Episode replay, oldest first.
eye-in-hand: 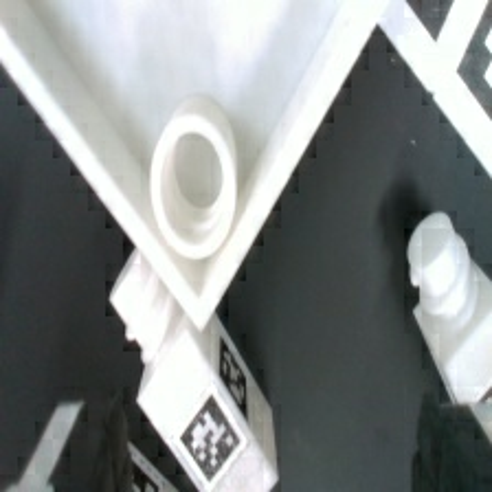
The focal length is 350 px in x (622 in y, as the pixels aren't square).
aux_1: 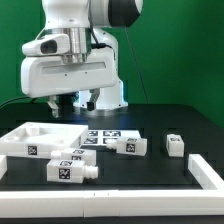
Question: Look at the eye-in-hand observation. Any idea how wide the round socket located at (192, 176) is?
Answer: around 3.3 cm

